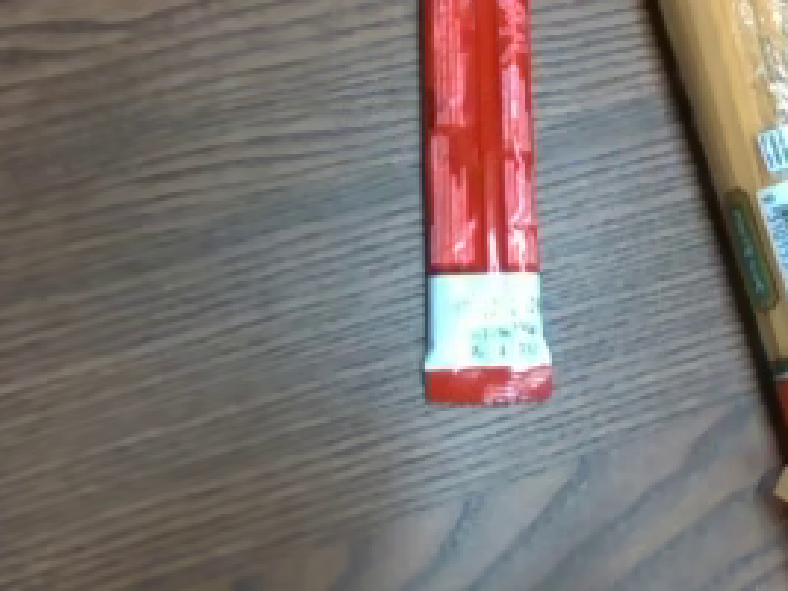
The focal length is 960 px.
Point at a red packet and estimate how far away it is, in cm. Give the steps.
Location: (491, 364)
Edge pixels: (427, 121), (530, 118)
Apparent size = sqrt((530 - 427)**2 + (121 - 118)**2) = 103 px
Physical size ~ 2.8 cm
Distance from the camera = focal length * physical size / apparent size = 960 * 2.8 / 103 = 26.1 cm
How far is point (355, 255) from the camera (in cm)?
25.5
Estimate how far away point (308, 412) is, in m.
0.248
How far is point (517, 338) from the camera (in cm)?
25.1
